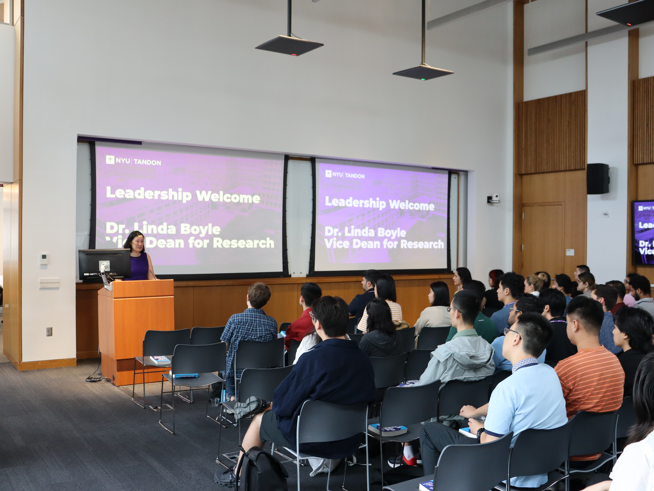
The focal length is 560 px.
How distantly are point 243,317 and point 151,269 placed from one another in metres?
2.59

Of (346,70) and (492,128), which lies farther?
(492,128)

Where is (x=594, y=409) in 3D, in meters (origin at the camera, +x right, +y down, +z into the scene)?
(1.42, 0.87, 2.92)

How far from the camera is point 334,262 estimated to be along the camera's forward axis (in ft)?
29.4

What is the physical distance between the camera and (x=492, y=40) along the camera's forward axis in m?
10.5

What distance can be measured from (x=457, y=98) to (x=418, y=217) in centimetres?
229

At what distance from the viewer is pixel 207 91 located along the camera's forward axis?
7.64 meters

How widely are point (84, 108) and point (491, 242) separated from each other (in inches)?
287

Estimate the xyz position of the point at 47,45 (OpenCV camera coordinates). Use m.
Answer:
(-3.27, -2.34, 6.61)

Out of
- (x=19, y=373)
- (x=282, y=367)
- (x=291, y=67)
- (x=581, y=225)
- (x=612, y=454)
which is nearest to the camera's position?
(x=612, y=454)

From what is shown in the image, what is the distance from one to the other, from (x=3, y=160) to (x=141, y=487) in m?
4.95

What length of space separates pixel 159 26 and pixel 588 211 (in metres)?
7.55

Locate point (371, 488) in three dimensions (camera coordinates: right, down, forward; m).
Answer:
(0.28, 1.52, 3.49)

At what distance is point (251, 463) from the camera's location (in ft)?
9.47

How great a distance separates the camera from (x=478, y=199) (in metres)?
10.3

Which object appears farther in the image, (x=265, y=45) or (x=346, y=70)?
(x=346, y=70)

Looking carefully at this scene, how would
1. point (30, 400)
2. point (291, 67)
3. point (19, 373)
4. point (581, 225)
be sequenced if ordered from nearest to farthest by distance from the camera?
point (30, 400), point (19, 373), point (291, 67), point (581, 225)

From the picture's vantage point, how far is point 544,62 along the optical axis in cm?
1053

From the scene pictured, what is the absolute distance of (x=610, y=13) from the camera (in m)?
6.17

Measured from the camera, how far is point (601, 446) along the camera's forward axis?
9.20 ft

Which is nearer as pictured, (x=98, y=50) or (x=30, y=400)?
(x=30, y=400)

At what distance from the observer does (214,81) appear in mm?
7680

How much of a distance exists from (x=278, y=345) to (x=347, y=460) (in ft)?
3.65
